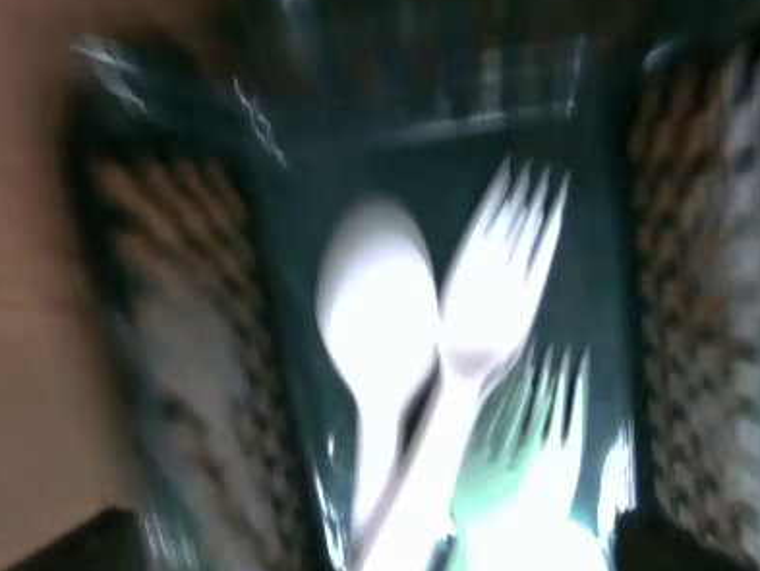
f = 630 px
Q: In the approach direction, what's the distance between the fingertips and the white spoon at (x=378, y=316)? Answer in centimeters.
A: 9.5
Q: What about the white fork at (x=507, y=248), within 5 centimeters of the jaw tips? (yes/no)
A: No
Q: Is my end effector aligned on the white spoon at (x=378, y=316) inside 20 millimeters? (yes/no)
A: Yes
